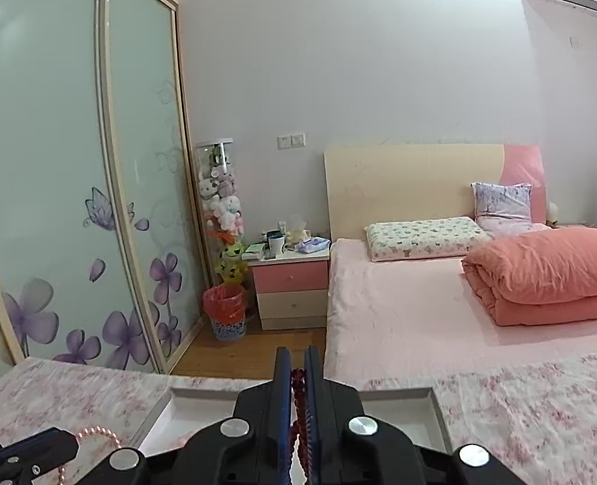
Operator: Depth reading at the surface at x=257, y=182 in m? No need to be exact.
Robot: 2.3
Operator: Which is the closer of the two, the surface at x=105, y=203 or the surface at x=60, y=334?
Robot: surface at x=60, y=334
Operator: hey which is further back, the surface at x=147, y=294 or the surface at x=164, y=37
Robot: surface at x=164, y=37
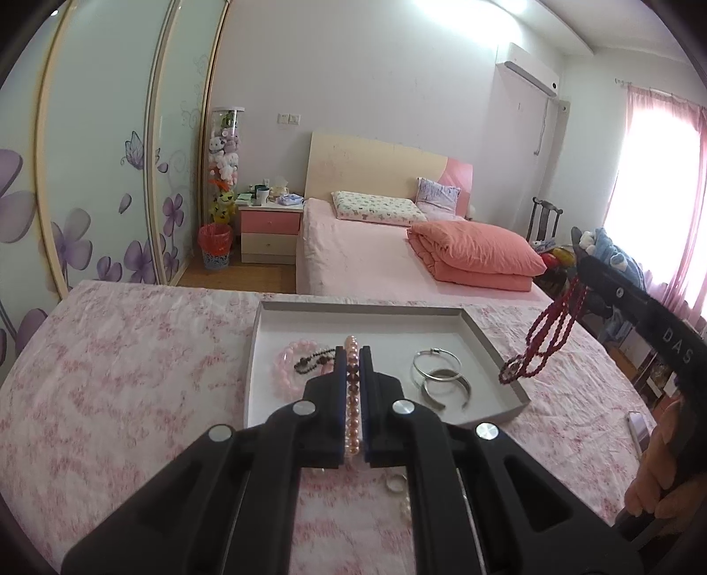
Operator: Depth reading at the grey tray at x=481, y=336 in m? No need to be exact.
Robot: 0.4
Operator: Which is the closer of the two, the pink bed at x=380, y=261 or the surface at x=544, y=218?
Robot: pink bed at x=380, y=261
Operator: hey which is further back, the surface at x=541, y=115 or the surface at x=355, y=254
Robot: surface at x=541, y=115
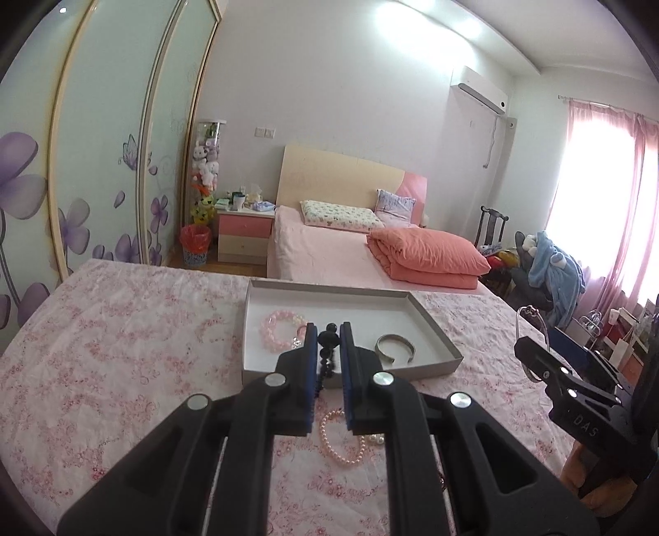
Operator: Depth reading at the surface at x=382, y=276 in m? No need to be exact.
Robot: 1.4
Operator: Which is the closer of the two, the surface at x=374, y=236 or the surface at x=419, y=215?
Robot: surface at x=374, y=236
Operator: hey which is further back, the surface at x=465, y=255 or the surface at x=449, y=151
Robot: surface at x=449, y=151
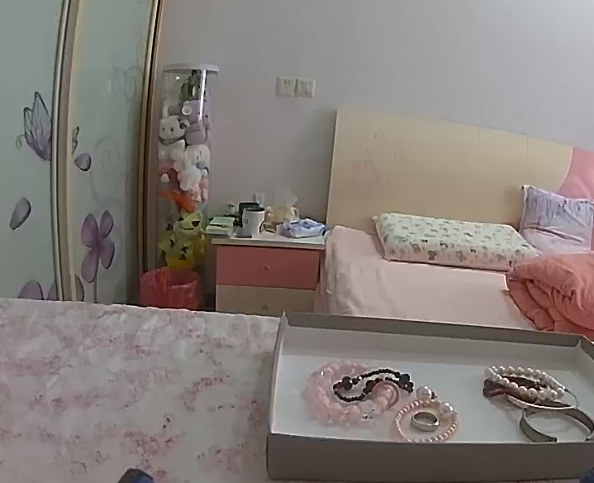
Operator: Depth reading at the pink nightstand at x=267, y=272 in m? No need to be exact.
Robot: 2.1
Operator: Which is the closer of the two, the surface at x=543, y=57 or the shallow grey tray at x=472, y=458?
Robot: shallow grey tray at x=472, y=458
Operator: hey which is further back, the surface at x=54, y=153 or the surface at x=130, y=299
Robot: surface at x=130, y=299
